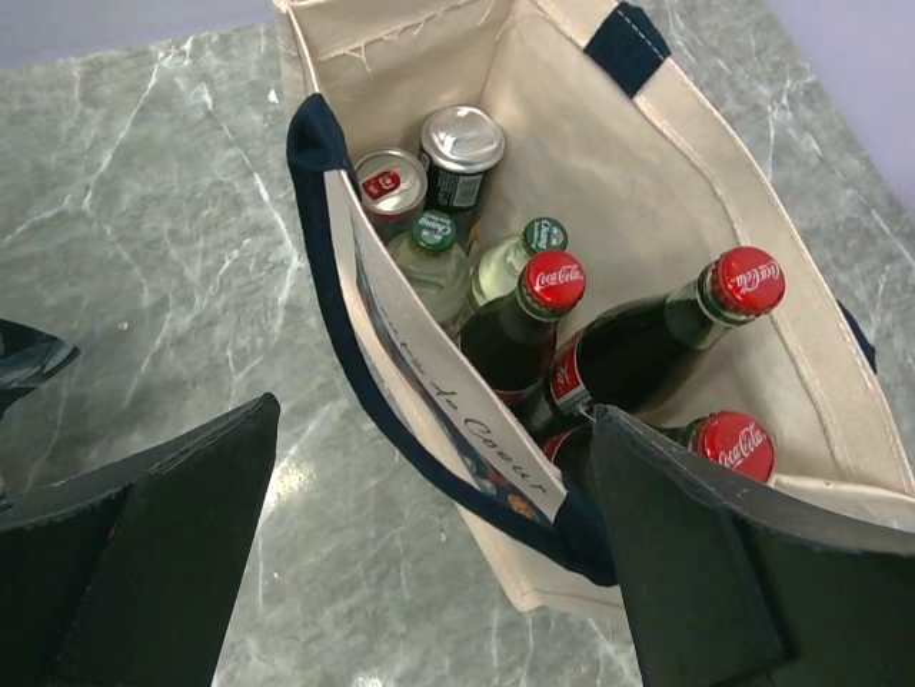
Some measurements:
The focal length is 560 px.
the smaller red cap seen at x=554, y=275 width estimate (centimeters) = 2.7
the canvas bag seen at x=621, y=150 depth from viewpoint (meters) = 0.318
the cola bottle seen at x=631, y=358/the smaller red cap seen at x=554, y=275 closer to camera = smaller red cap
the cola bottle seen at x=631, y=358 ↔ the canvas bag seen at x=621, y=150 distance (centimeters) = 12.5
